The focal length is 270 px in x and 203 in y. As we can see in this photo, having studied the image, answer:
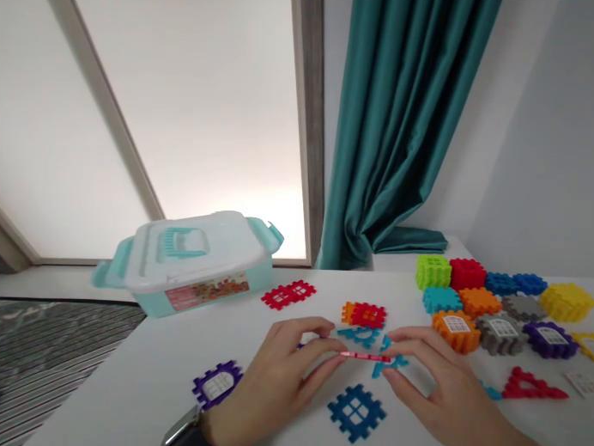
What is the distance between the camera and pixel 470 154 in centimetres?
94.4

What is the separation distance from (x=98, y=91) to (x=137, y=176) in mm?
443

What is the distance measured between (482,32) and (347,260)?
45.28 inches

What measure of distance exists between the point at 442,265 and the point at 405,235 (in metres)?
0.629

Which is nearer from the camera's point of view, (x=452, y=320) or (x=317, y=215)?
(x=452, y=320)

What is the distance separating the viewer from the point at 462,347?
357 millimetres

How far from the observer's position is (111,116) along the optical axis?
1118 millimetres

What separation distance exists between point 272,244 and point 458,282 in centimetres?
34.0

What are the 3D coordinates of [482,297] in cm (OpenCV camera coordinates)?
(30.5, 16.4, 41.2)

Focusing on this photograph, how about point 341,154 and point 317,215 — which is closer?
point 341,154

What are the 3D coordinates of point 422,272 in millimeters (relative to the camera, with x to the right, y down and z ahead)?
(228, 121, 469)

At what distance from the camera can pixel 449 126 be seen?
0.718 metres

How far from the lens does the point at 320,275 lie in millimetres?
563

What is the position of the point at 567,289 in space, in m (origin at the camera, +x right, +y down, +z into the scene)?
(0.448, 0.150, 0.390)

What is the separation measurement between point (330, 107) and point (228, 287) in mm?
805

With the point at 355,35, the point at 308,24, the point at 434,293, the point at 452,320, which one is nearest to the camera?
the point at 452,320

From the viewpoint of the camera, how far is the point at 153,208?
144.4cm

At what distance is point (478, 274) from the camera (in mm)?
444

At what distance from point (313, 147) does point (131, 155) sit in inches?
31.13

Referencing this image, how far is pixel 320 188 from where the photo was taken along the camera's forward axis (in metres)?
1.108

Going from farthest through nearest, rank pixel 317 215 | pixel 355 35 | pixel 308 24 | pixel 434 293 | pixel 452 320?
1. pixel 317 215
2. pixel 308 24
3. pixel 355 35
4. pixel 434 293
5. pixel 452 320

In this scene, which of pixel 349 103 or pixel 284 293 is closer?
pixel 284 293

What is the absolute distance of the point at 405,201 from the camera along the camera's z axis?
0.989 m
